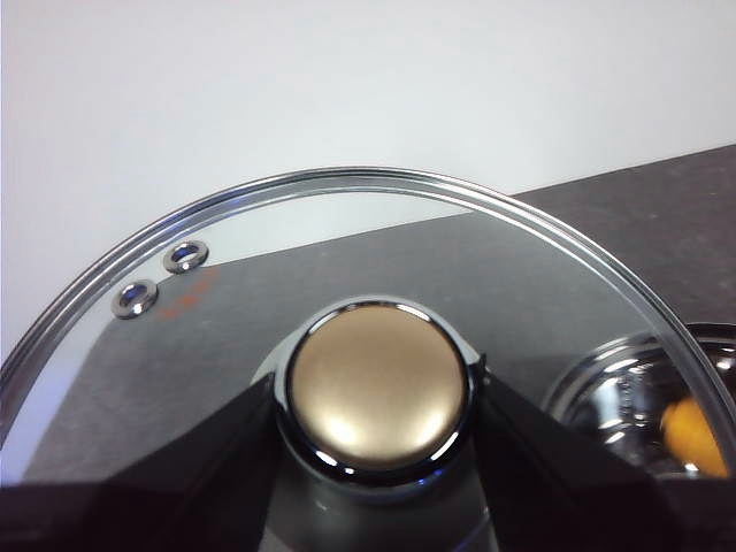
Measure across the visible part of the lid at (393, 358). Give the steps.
Real span: about 23.0 cm
Opposite edges: (8, 358), (707, 358)
Span in the image = 707 - 8 = 699 px
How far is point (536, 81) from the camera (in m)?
0.728
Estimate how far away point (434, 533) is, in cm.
11.6
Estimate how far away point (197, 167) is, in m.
0.769
